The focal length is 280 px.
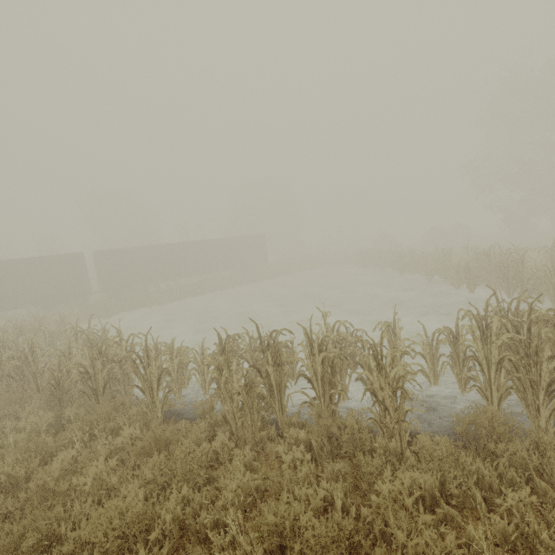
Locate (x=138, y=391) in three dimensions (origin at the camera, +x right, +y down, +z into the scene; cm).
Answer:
(-393, 322, 783)

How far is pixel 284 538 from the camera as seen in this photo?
295 cm

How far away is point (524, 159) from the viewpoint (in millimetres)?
28891

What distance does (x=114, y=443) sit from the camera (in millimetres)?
4879

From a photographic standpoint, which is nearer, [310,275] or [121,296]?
[121,296]

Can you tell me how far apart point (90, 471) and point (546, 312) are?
6.86m

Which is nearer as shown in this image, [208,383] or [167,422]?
[167,422]

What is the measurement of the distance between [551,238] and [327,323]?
31.6 meters

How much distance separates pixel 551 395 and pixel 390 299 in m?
10.6

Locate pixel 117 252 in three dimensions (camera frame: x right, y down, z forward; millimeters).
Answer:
(-14684, -2268, 25469)

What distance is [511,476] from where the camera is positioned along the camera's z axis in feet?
10.6

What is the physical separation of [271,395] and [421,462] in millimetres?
2605

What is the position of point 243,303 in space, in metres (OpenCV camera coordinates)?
(-2.66, 2.05, 21.52)

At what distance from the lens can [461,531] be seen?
2947 mm

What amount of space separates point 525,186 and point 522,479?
34.2 metres

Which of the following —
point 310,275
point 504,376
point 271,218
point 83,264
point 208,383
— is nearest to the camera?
point 504,376

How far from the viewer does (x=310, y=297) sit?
1928 cm

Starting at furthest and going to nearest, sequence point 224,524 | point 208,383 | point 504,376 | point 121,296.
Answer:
point 121,296 → point 208,383 → point 504,376 → point 224,524

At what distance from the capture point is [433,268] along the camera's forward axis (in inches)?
672

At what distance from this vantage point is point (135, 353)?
5.48 m
